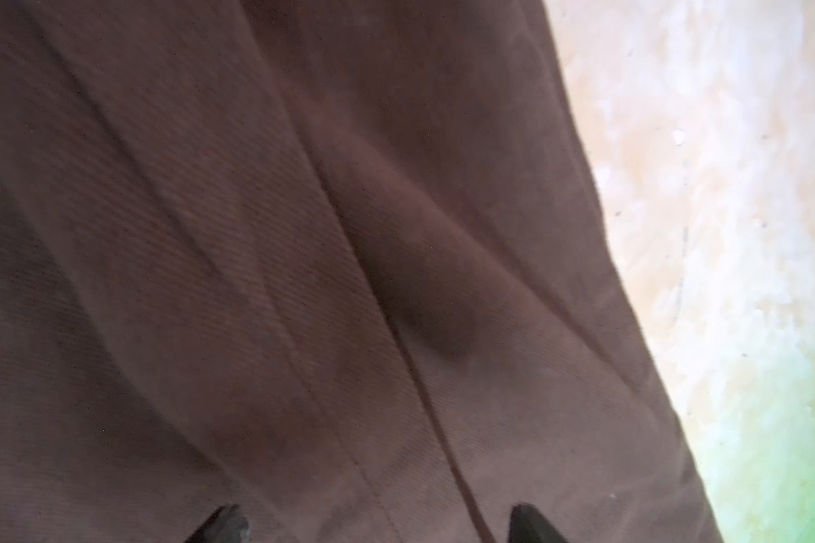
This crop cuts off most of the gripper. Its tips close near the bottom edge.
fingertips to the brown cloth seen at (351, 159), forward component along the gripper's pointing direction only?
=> roughly 4.5 centimetres
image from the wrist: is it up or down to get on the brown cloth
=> up
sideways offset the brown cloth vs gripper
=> 0.6 centimetres left
